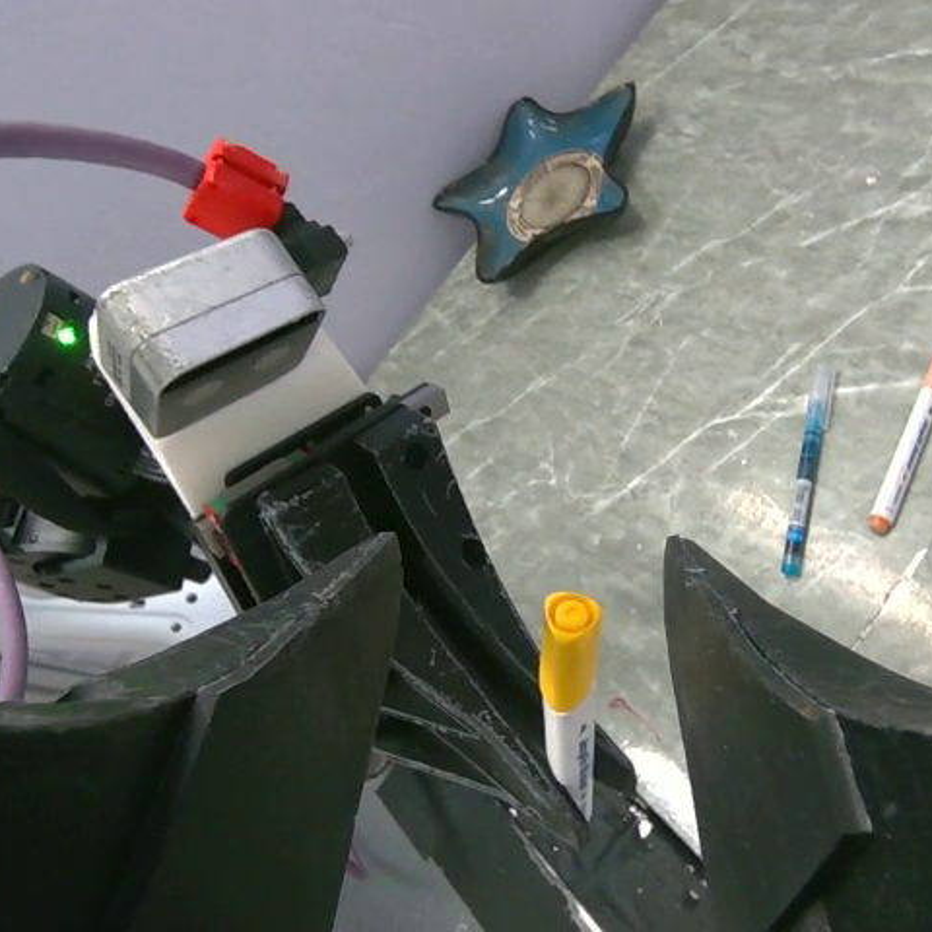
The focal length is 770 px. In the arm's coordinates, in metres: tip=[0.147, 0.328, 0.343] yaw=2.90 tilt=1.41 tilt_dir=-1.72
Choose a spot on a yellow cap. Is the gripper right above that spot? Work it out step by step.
Yellow cap: pixel (571, 616)
Where the gripper would land: (571, 584)
Error right in the picture ≈ 0.001 m
Error up in the picture ≈ -0.007 m
Picture right, in the arm's axes = (cos(yaw), sin(yaw)) = (cos(2.90), sin(2.90)) = (-0.971, 0.239)
Picture up, in the arm's axes = (-sin(yaw), cos(yaw)) = (-0.239, -0.971)
Move = error right * picture right + error up * picture up = 0.001 * (-0.971, 0.239) + (-0.007) * (-0.239, -0.971) = (0.001, 0.007) m
Goal = tip + move = (0.147, 0.328) + (0.001, 0.007) = (0.148, 0.335) m
Length of the move = sqrt(0.001^2 + 0.007^2) = 0.007 m
Lined up (within 0.02 m)? 0.007 < 0.02, so yes
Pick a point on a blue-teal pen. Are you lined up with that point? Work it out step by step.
Blue-teal pen: pixel (826, 379)
Where the gripper would land: (571, 584)
Error right in the picture ≈ 0.017 m
Error up in the picture ≈ 0.235 m
Picture right, in the arm's axes = (cos(yaw), sin(yaw)) = (cos(2.90), sin(2.90)) = (-0.971, 0.239)
Picture up, in the arm's axes = (-sin(yaw), cos(yaw)) = (-0.239, -0.971)
Move = error right * picture right + error up * picture up = 0.017 * (-0.971, 0.239) + 0.235 * (-0.239, -0.971) = (-0.073, -0.224) m
Goal = tip + move = (0.147, 0.328) + (-0.073, -0.224) = (0.074, 0.104) m
Length of the move = sqrt((-0.073)^2 + (-0.224)^2) = 0.236 m
Lined up (within 0.02 m)? 0.236 >= 0.02, so no
